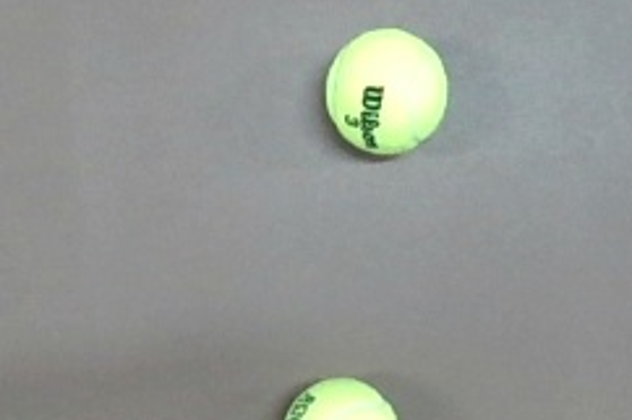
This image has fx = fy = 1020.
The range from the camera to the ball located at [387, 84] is 53 cm.
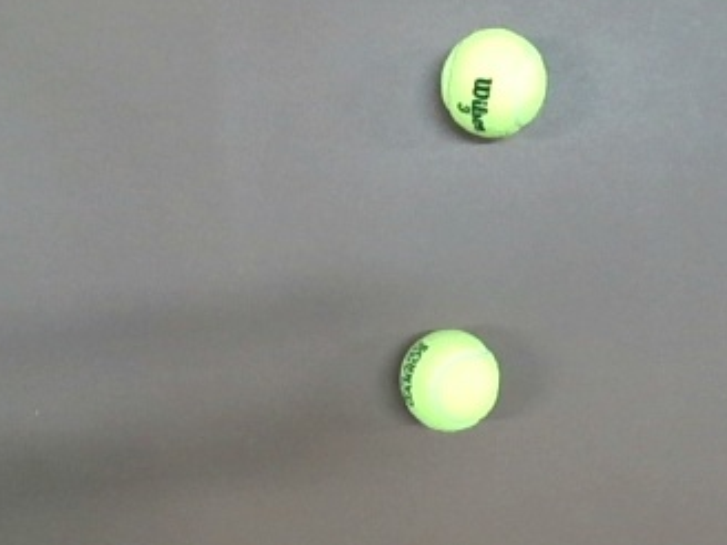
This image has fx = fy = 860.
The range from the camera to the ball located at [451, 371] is 55 cm.
